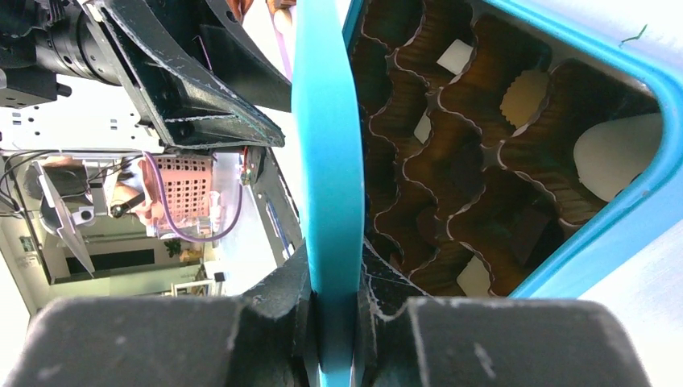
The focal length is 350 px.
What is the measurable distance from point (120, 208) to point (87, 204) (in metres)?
0.09

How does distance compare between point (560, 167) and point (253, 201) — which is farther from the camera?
point (253, 201)

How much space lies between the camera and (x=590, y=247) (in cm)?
12.0

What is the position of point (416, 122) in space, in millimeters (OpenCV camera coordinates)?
(51, -48, 231)

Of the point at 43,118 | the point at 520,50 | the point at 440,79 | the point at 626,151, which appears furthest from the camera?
the point at 43,118

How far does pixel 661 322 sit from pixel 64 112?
0.62 meters

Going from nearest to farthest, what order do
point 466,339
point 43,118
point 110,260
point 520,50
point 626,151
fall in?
1. point 466,339
2. point 626,151
3. point 520,50
4. point 43,118
5. point 110,260

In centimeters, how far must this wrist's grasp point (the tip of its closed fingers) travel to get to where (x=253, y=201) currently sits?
51.5

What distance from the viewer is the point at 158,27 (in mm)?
189

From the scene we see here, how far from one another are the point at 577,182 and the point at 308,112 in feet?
0.46

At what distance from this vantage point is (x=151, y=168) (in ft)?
3.10

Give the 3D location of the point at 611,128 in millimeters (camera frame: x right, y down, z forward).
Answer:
(112, -27, 142)

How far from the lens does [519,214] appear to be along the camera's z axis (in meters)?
0.18

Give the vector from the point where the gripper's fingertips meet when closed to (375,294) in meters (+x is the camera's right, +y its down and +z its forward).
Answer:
(0.010, 0.006, -0.072)

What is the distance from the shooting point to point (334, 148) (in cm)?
6.5

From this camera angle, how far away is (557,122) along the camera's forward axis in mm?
144

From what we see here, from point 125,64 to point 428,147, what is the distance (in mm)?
181

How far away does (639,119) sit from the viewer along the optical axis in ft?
0.44

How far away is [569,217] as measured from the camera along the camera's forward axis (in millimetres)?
129

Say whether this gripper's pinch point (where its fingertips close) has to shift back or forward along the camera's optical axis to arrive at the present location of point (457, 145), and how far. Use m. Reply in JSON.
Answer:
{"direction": "forward", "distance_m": 0.050}

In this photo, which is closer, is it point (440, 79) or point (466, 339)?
point (466, 339)

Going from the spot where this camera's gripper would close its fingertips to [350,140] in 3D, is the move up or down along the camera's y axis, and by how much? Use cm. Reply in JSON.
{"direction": "up", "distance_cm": 2.7}

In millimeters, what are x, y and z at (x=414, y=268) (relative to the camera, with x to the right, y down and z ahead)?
(46, 45, 212)

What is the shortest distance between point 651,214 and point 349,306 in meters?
0.11

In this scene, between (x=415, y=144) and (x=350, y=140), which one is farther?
(x=415, y=144)

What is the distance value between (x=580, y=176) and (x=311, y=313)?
5.47 inches

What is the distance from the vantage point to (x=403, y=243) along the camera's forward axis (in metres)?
0.22
